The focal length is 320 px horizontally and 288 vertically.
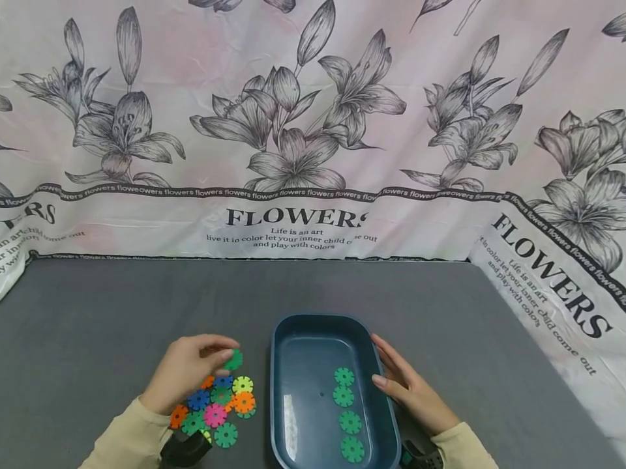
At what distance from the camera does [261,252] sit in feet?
2.280

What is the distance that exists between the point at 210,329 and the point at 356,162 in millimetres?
422

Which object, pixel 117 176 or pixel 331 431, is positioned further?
pixel 117 176

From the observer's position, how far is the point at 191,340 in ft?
1.319

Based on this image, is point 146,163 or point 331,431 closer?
point 331,431

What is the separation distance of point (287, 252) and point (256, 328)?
0.213m

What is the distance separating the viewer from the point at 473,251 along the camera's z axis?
807mm

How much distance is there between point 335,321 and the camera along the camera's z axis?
1.825 ft

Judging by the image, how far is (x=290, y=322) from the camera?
1.785 feet

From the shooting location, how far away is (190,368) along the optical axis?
1.210 feet

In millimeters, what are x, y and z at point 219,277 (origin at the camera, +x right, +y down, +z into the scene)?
(-197, 100, 644)

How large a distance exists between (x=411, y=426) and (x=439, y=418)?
6.7cm

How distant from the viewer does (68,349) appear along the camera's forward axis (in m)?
0.476

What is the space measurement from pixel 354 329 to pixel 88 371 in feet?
1.443

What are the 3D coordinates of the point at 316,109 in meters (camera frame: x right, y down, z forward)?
(0.004, -0.214, 0.495)

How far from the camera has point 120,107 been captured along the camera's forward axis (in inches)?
17.09

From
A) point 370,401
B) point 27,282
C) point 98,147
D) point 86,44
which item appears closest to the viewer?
point 86,44

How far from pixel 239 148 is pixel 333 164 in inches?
6.81

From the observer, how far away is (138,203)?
56.3cm

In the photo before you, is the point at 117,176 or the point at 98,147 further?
the point at 117,176

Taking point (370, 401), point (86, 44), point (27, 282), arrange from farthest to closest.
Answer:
point (27, 282), point (370, 401), point (86, 44)

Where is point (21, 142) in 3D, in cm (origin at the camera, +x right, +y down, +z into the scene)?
(-44.0, -15.5, 42.9)

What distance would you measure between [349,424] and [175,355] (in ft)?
0.930
